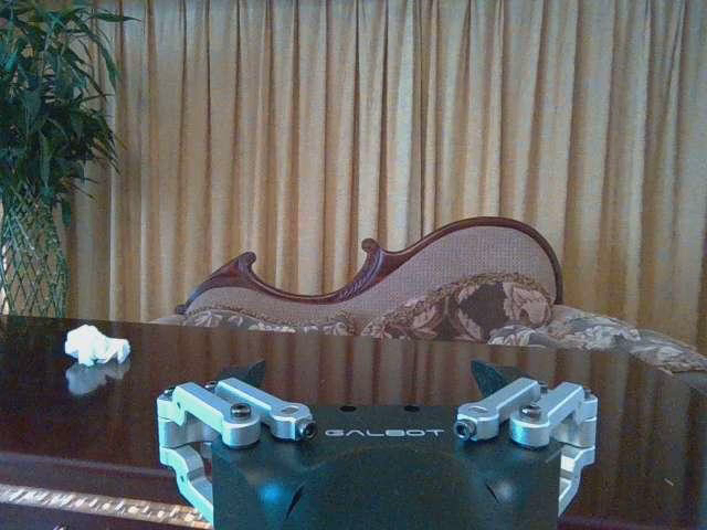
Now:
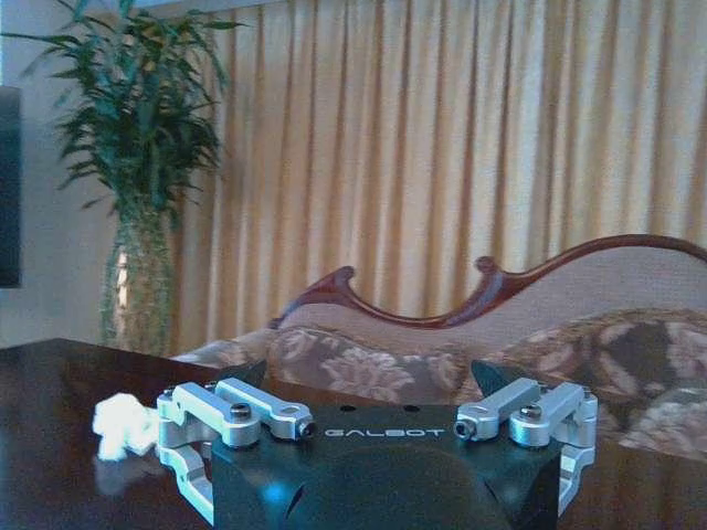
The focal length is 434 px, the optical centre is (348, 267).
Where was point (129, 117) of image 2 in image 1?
[12, 106]
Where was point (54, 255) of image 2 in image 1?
out of view
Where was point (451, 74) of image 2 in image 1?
[337, 78]
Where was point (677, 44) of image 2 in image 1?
[513, 66]
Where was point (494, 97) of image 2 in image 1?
[374, 100]
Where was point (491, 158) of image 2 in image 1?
[373, 154]
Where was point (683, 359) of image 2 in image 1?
[512, 309]
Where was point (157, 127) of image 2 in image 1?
[45, 118]
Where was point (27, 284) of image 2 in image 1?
out of view
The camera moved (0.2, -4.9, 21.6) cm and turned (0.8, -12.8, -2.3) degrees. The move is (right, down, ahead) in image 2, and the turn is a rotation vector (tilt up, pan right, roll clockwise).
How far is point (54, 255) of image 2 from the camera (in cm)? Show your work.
Match in image 1: out of view, so can't triangulate
Depth by eye ~ 247.9 cm
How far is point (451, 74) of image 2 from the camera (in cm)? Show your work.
Match in image 1: (337, 78)
Lens distortion: small
Corrected for the turn = (337, 78) rotated by (-0.8, 12.8, 2.3) degrees = (443, 83)
Disparity in y = 83 - 74 = 9 px, too small to triangulate
Depth by eye ~ 215.3 cm
